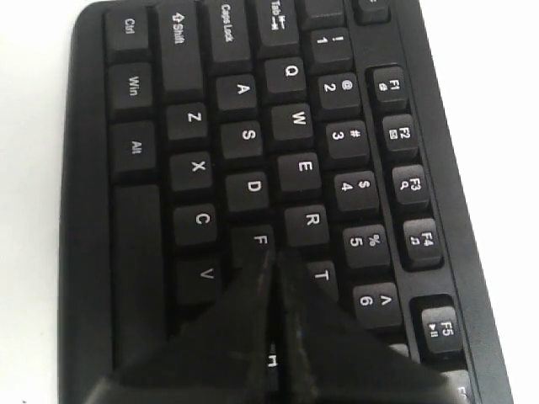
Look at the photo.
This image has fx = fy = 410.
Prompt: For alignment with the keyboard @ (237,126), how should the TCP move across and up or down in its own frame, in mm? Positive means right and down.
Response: (-12, -41)

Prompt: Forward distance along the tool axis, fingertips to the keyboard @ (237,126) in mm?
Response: 47

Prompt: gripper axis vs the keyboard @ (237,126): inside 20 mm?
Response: nope

